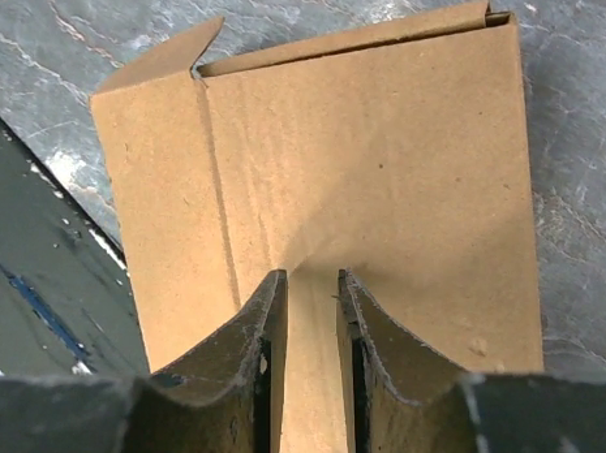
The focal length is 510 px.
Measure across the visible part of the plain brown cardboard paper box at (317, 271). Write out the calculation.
Real size ≈ 13.0 cm
Endpoints: (133, 286), (534, 255)
Size in the image = √((534 - 133)² + (286 - 255)²) = 402 px
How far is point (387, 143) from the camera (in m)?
0.142
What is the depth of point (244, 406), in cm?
6.5
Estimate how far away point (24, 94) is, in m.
0.251
